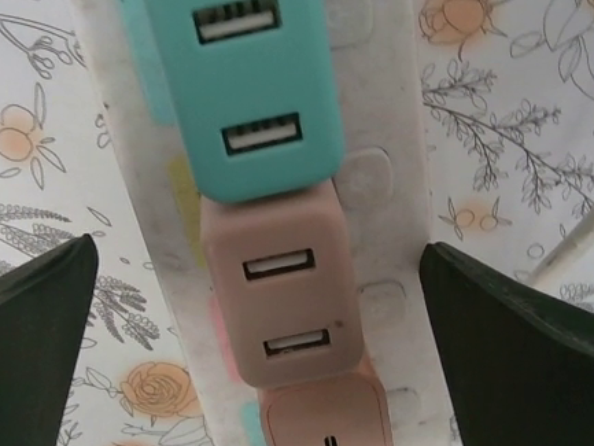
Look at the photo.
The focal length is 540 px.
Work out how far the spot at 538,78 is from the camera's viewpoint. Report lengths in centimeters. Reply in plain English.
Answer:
Measured from the camera, the spot at 538,78 is 16.6 centimeters away.
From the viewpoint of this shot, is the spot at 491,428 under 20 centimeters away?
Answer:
yep
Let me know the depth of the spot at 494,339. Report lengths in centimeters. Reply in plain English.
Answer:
The spot at 494,339 is at a depth of 10.6 centimeters.
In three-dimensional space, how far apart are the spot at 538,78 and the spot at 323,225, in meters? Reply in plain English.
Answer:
Measured point to point, the spot at 538,78 and the spot at 323,225 are 0.111 meters apart.
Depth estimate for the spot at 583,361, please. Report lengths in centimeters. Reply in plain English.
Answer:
From the lens, the spot at 583,361 is about 7.7 centimeters away.
